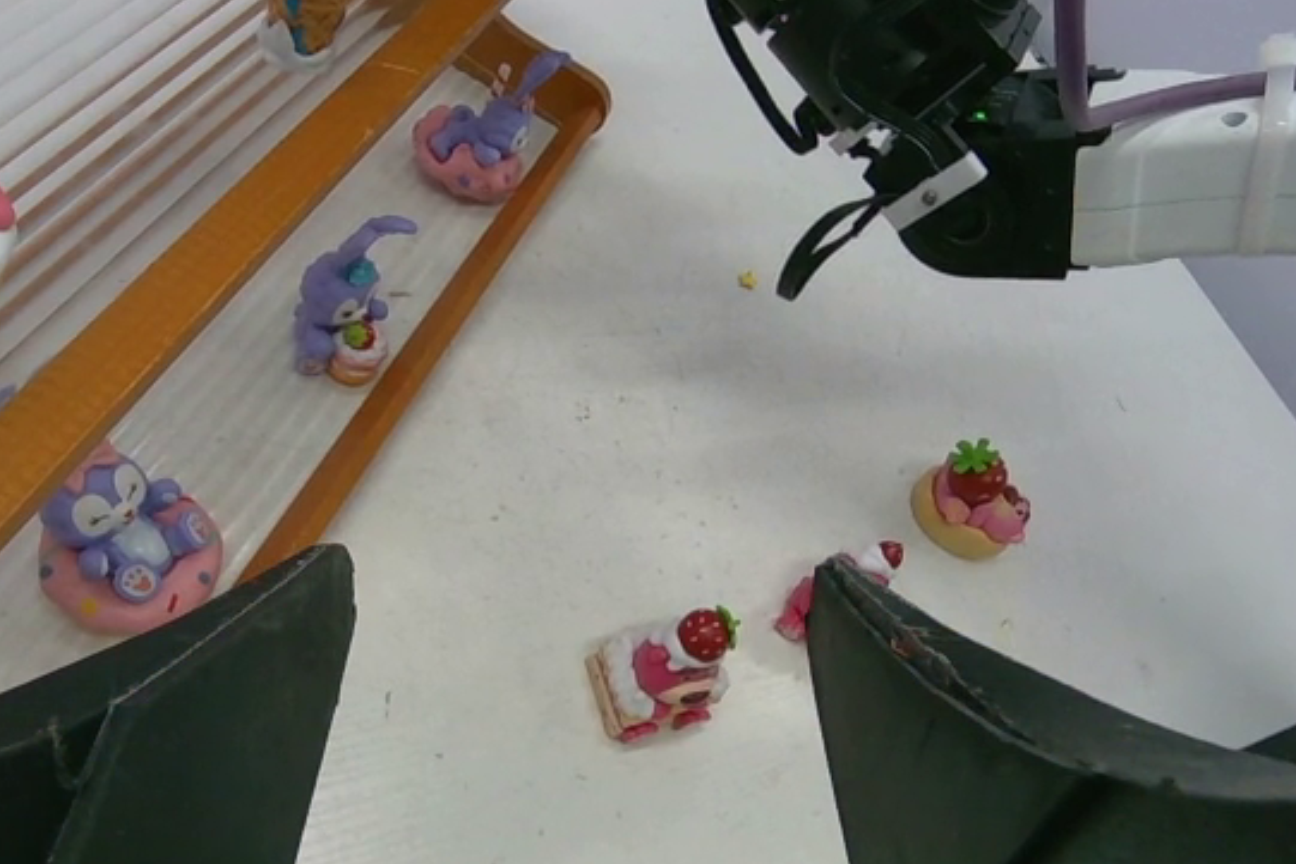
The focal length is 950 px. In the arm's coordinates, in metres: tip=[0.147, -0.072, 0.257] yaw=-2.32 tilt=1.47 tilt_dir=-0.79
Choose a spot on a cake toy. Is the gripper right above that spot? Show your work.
Cake toy: pixel (973, 513)
Where the gripper would land: (346, 856)
Gap right in the image ≈ 0.304 m
Gap up in the image ≈ 0.198 m
Image right, in the arm's axes = (cos(yaw), sin(yaw)) = (cos(-2.32), sin(-2.32)) = (-0.681, -0.732)
Image up, in the arm's axes = (-sin(yaw), cos(yaw)) = (0.732, -0.681)
Move = gap right × image right + gap up × image up = 0.304 × (-0.681, -0.732) + 0.198 × (0.732, -0.681) = (-0.062, -0.357) m
New position = tip + move = (0.147, -0.072) + (-0.062, -0.357) = (0.085, -0.429) m
Distance to move = √((-0.062)² + (-0.357)²) = 0.362 m
Lined up (within 0.02 m)? 0.362 ≥ 0.02, so no
